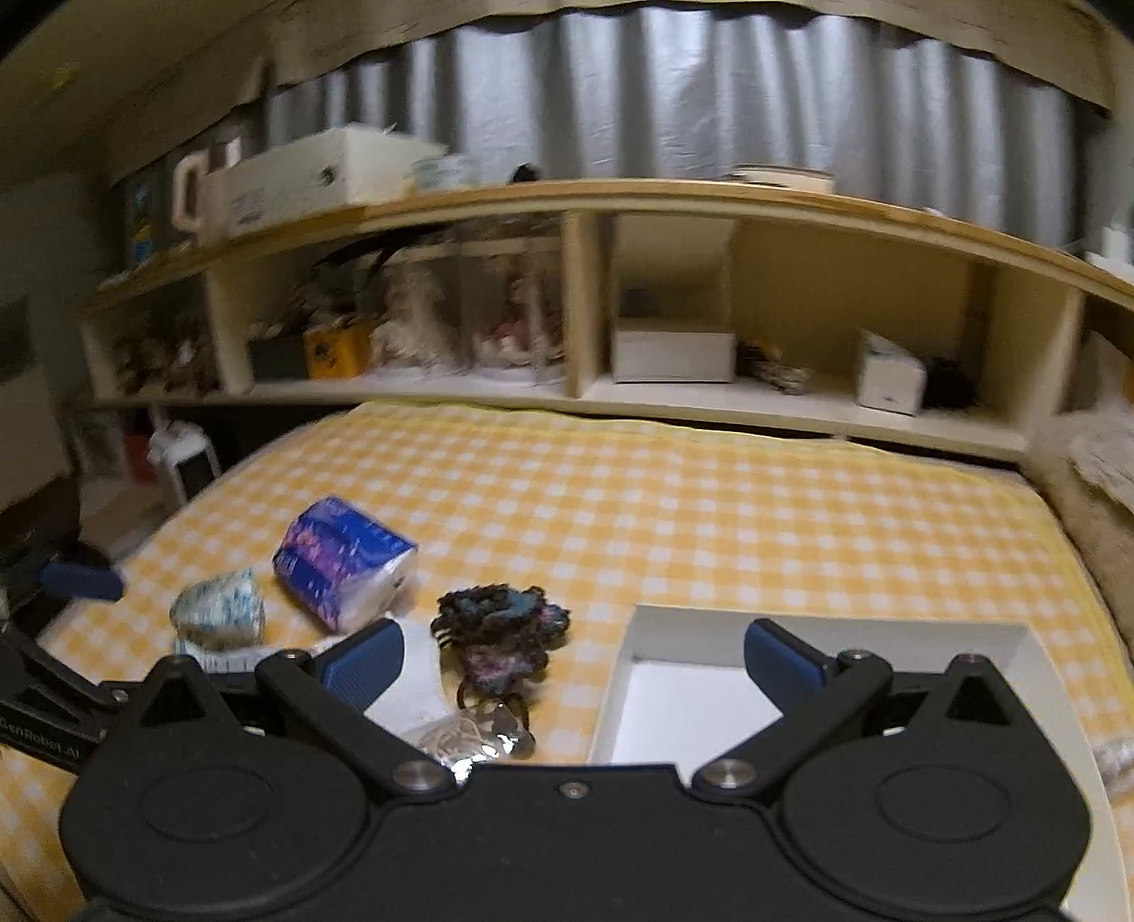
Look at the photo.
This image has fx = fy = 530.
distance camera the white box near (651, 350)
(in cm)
approximately 71.3 centimeters

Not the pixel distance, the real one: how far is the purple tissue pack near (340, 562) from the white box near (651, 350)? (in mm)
approximately 509 millimeters

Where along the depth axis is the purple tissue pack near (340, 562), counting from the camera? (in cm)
approximately 37.1 centimeters

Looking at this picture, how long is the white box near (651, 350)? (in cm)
approximately 17.4 centimeters

